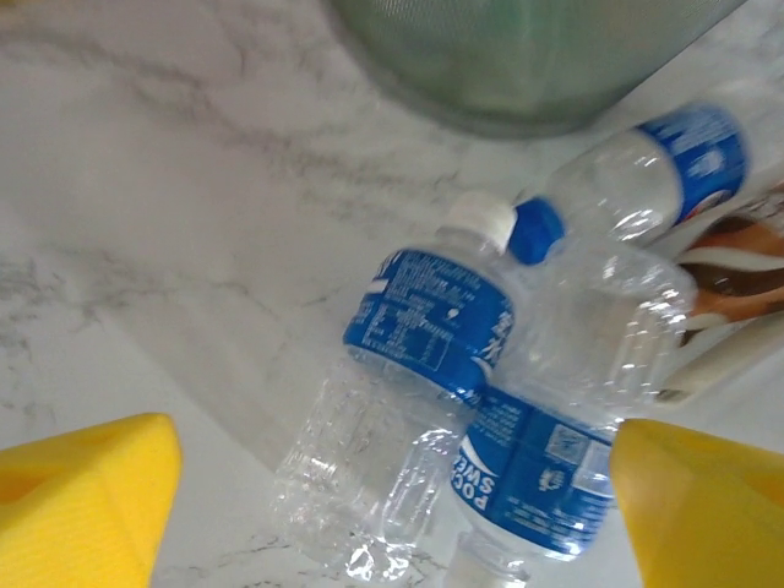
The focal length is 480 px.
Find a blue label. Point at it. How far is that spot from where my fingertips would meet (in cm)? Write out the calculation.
Where the fingertips would meet: pixel (395, 441), depth ≈ 9.5 cm
Blue label: pixel (431, 315), depth ≈ 18.0 cm
Ahead = object depth − fingertip depth = 18.0 − 9.5 = 8.5 cm
Right of the fingertips ≈ 1.5 cm
Down from the fingertips ≈ -2.1 cm
Total distance = √(ahead² + right² + down²) = √(8.5² + 1.5² + (-2.1)²) = 8.9 cm
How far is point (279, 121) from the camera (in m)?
0.25
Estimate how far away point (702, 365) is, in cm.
22.7
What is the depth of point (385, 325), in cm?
18.2
